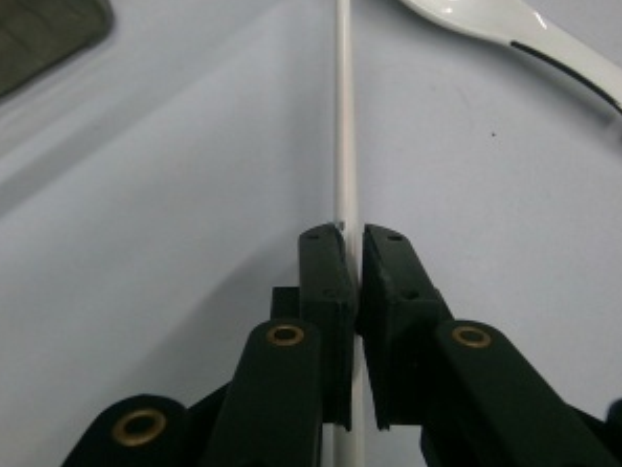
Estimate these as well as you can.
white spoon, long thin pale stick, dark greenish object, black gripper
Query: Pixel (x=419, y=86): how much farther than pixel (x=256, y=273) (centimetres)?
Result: 2.6 centimetres.
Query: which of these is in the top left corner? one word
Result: object
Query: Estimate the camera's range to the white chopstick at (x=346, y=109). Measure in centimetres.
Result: 14.2 centimetres.
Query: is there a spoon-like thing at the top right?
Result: yes, a white one
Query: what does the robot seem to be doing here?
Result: gripping a thin pale stick
